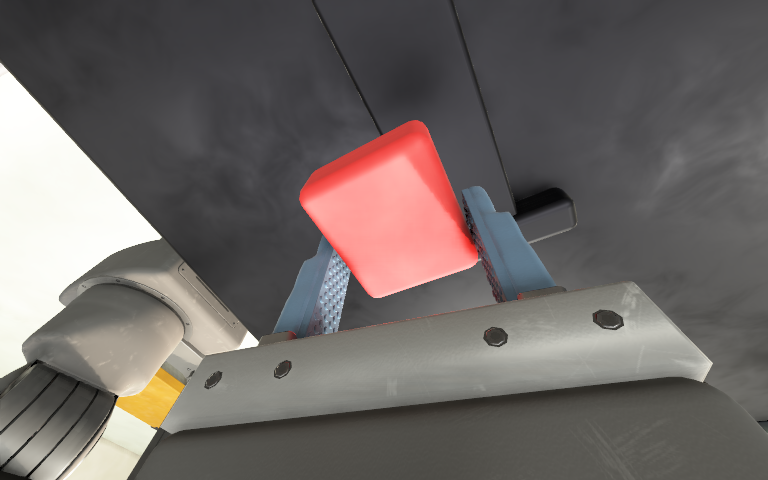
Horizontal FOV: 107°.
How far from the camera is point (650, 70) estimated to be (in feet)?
0.79

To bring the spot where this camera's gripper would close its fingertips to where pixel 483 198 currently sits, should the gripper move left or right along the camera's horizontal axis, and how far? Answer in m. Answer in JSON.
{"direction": "right", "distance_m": 0.034}

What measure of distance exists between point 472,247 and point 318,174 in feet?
0.25

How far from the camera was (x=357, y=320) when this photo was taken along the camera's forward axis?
0.44 m

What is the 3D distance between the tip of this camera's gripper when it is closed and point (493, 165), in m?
0.15

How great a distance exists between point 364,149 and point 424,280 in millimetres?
67

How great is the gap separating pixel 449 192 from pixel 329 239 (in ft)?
0.18

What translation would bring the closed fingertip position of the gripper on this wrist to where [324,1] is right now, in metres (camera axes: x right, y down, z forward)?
(-0.053, -0.158, 0.047)

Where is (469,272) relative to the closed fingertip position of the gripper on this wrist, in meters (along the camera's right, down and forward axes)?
(0.103, 0.053, 0.223)

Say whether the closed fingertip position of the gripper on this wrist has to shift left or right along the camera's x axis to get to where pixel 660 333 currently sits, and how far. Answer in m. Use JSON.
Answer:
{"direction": "right", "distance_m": 0.037}

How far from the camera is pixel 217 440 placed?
0.06 metres

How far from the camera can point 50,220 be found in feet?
4.66

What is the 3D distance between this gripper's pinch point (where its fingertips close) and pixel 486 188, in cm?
15.6

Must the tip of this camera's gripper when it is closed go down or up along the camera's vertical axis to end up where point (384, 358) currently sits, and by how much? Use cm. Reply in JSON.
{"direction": "down", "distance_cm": 3.6}

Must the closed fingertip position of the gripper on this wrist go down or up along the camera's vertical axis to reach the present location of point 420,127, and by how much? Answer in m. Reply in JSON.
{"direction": "up", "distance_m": 0.034}

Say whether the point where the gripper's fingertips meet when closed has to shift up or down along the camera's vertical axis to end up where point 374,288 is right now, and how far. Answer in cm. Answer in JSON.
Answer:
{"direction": "down", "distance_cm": 3.4}

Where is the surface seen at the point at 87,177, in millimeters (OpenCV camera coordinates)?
(-1330, -280, 1273)

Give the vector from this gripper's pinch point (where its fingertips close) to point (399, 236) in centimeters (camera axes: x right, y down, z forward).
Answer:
(-0.4, 0.8, -3.0)

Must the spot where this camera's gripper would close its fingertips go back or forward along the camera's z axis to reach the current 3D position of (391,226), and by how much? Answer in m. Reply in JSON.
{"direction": "back", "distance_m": 0.032}

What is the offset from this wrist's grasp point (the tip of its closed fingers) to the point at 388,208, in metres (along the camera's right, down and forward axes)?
(-0.009, -0.003, -0.037)
